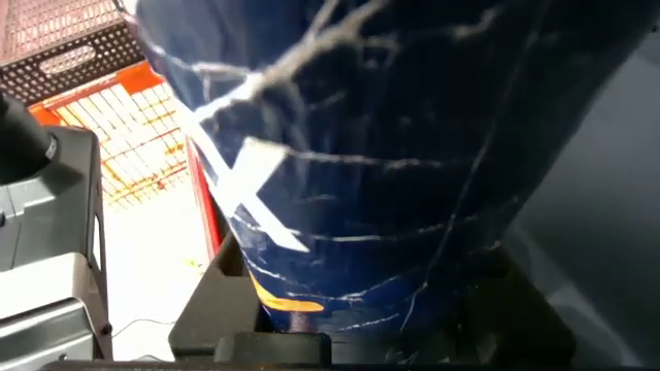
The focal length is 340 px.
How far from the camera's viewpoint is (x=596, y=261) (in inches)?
6.62

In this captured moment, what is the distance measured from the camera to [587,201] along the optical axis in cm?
18.7

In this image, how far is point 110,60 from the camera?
52.9cm

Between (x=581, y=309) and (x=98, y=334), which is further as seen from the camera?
(x=98, y=334)

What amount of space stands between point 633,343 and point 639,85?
17.3 cm

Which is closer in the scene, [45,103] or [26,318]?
[26,318]

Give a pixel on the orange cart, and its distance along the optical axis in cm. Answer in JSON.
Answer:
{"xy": [113, 134], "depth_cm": 63.0}

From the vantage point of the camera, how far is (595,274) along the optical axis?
16.5cm

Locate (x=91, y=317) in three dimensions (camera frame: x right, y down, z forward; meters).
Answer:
(-0.218, 0.125, 0.314)

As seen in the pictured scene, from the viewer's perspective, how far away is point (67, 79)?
1.732 ft

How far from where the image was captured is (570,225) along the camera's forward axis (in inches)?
7.11

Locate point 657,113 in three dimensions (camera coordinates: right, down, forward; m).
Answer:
(0.206, -0.043, 0.210)

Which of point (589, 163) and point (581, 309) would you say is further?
point (589, 163)

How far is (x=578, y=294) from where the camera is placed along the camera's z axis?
0.16 meters

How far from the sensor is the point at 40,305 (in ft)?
0.97

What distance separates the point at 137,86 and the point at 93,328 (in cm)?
41.5

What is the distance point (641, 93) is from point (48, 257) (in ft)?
1.66

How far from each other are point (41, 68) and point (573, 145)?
0.66m
